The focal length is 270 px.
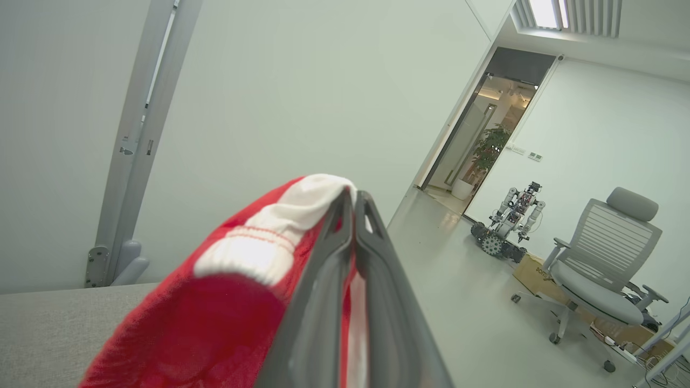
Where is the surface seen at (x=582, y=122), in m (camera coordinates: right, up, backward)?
(2.435, 0.649, -2.596)

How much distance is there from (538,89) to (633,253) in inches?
86.77

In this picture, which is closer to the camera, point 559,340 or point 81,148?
point 81,148

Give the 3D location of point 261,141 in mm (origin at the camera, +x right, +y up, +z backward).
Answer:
(-197, 103, -616)

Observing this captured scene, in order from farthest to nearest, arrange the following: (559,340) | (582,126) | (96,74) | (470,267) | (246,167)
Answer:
(582,126) > (470,267) > (559,340) > (246,167) > (96,74)

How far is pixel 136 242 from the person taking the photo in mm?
565

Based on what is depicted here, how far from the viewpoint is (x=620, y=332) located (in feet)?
5.578

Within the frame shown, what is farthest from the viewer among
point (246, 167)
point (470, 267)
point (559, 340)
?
point (470, 267)

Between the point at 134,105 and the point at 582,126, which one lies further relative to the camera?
the point at 582,126

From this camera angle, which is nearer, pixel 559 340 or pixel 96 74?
pixel 96 74

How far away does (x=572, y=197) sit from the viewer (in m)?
2.522

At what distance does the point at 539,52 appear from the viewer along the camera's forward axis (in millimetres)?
2943

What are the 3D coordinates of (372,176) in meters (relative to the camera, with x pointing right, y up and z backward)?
(0.092, 0.031, -0.885)

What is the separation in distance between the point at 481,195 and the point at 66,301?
356.4 centimetres

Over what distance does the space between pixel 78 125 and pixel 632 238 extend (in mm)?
2413

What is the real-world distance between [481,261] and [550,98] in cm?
205.0

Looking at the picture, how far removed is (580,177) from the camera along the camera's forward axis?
2.514 meters

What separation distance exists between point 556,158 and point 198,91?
3.348 meters

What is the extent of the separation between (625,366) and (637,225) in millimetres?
902

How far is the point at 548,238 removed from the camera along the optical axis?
258.4 cm

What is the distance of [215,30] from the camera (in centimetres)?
45.2

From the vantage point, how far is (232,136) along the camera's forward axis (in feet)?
1.884

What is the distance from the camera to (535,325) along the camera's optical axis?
1.584 metres
